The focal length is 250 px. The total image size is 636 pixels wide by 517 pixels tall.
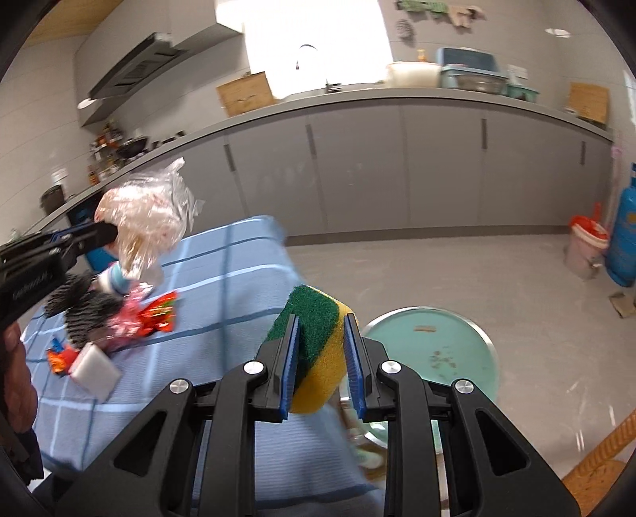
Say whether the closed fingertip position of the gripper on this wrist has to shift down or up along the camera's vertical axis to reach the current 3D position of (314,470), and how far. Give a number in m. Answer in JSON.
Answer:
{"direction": "down", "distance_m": 0.114}

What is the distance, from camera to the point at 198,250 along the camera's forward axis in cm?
45.6

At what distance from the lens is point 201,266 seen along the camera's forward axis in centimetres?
40.2

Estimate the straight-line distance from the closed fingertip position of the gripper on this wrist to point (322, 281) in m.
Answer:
0.993

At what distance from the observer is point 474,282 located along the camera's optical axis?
90.5 centimetres

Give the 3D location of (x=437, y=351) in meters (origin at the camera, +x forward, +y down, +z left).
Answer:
(0.387, 0.163, -0.215)

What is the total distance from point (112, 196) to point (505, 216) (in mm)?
1493

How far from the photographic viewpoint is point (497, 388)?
0.221 meters

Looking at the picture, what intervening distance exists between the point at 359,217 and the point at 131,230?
115.5cm

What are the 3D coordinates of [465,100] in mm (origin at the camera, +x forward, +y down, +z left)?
(769, -716, -652)

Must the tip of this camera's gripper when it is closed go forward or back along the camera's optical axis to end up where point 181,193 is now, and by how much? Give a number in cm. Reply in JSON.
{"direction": "forward", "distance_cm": 2.0}

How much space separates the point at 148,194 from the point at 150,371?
0.210 meters

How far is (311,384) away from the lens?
0.105 metres

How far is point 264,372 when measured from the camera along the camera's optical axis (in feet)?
0.238

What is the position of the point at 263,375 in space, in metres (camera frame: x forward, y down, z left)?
(0.072, 0.037, 0.018)

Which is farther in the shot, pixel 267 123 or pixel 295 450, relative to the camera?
pixel 267 123

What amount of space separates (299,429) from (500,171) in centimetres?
132.0

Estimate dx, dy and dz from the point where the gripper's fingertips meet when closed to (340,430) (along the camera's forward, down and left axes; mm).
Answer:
(45, 109, -17)

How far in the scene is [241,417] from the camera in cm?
5.2

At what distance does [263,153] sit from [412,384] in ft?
3.955

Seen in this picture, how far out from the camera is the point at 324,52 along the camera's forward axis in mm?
1173

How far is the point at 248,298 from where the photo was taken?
307mm

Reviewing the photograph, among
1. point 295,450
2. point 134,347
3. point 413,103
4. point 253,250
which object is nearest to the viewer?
point 295,450

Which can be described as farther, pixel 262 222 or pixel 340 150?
pixel 340 150

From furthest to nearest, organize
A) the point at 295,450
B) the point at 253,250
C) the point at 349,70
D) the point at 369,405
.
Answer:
the point at 349,70
the point at 253,250
the point at 295,450
the point at 369,405

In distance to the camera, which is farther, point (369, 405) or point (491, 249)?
point (491, 249)

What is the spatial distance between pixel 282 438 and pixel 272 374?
124 mm
